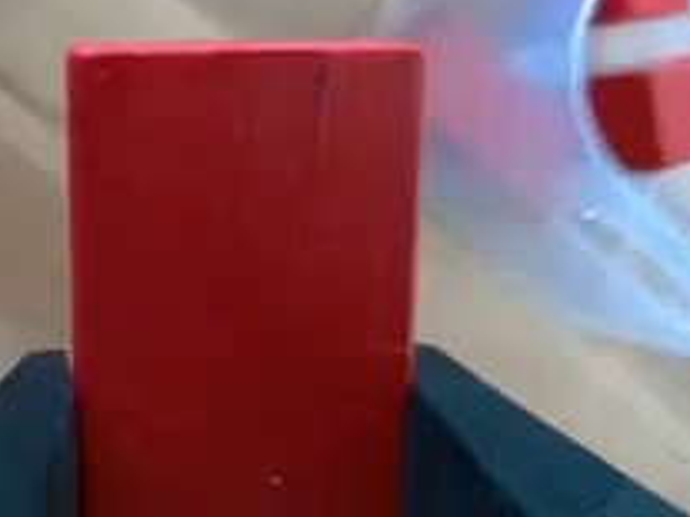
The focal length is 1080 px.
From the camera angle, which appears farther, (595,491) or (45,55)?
(45,55)

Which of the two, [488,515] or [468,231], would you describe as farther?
[468,231]

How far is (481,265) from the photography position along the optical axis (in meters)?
0.336

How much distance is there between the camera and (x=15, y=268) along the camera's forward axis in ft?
0.781

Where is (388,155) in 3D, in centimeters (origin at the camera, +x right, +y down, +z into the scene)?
(0.3, -0.9, 9.5)

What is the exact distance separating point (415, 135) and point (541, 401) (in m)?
0.271

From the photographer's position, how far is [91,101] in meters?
0.088

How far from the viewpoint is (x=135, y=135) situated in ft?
0.293

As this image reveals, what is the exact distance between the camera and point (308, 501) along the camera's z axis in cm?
9.7

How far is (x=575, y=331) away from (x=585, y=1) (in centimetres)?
15.8

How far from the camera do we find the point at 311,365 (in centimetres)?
9.6

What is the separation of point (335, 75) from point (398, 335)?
0.076 feet

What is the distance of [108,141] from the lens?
8.9 centimetres

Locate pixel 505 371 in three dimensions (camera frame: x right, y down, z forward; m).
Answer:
(0.046, 0.034, 0.344)

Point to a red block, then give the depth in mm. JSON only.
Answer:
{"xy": [248, 278], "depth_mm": 93}

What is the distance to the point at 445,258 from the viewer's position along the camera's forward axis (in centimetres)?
32.6
